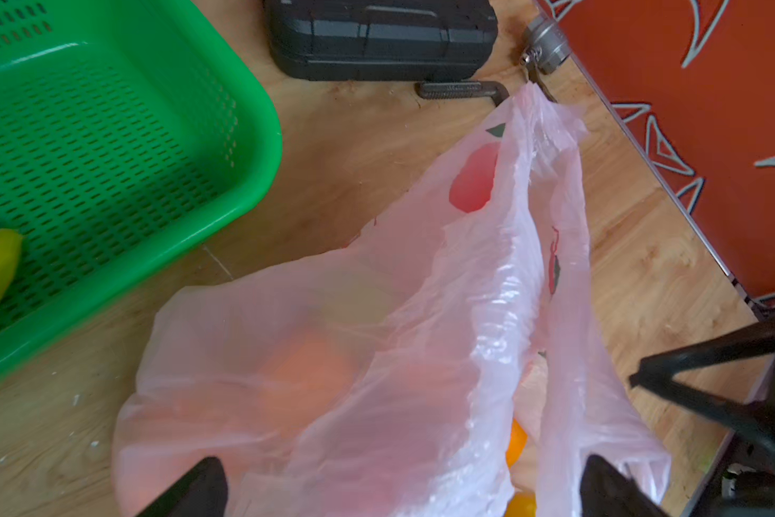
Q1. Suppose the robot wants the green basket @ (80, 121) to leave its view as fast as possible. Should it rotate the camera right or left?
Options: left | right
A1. right

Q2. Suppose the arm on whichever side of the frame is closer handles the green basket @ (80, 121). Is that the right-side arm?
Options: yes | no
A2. no

